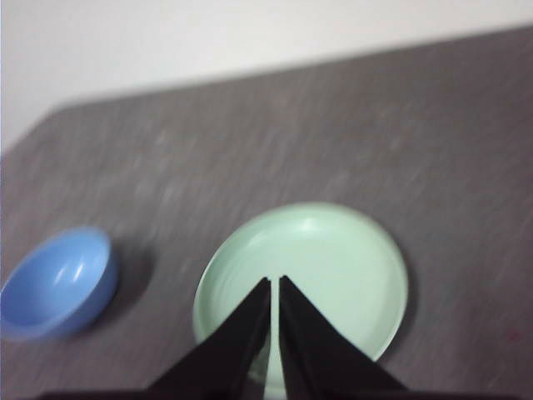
The blue bowl at (x=57, y=282) would end up on which side, left or right, if the picture were turned through 180°?
A) right
B) left
Answer:
A) right
To set a sponge in the opposite half of the image from the blue bowl at (x=57, y=282), should the robot put it in the right or left half?
A) right
B) left
Answer:
A) right
